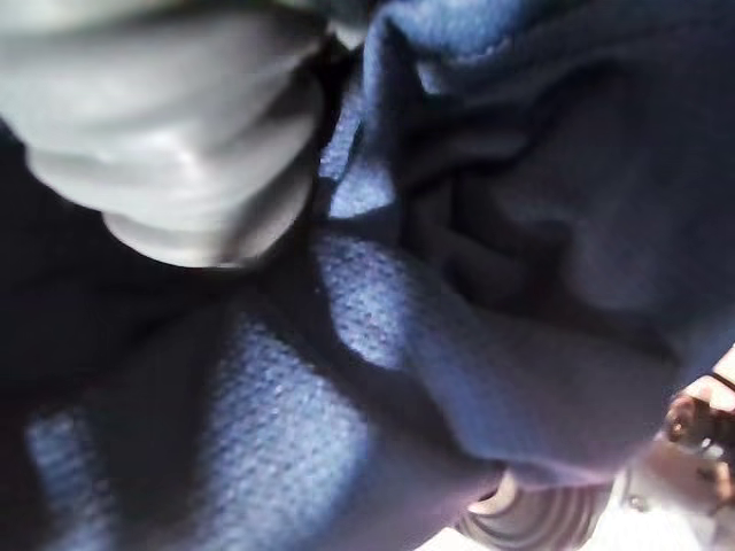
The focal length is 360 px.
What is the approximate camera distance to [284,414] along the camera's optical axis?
0.062m

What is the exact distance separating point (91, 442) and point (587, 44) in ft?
0.338

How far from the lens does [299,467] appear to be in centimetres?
7.1

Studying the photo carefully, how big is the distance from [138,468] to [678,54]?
11.1cm

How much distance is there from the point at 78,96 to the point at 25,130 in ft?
0.051

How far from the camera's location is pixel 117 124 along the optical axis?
2.18 inches

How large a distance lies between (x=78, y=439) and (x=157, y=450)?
1.5 cm

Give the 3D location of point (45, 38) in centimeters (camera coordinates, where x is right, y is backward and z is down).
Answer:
(-4.2, -4.9, -3.5)

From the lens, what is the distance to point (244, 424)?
63 millimetres

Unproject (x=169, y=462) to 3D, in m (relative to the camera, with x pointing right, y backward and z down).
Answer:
(-0.033, -0.067, 0.031)

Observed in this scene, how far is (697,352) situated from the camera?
0.061 meters

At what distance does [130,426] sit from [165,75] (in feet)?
0.193

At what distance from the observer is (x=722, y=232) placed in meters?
0.054

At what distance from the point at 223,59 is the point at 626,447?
0.088 m

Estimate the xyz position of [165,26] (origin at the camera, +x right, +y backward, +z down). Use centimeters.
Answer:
(-2.5, -4.8, -3.6)

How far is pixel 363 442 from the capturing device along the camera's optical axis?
0.059 m

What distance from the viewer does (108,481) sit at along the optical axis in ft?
0.218

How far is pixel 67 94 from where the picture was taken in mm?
53
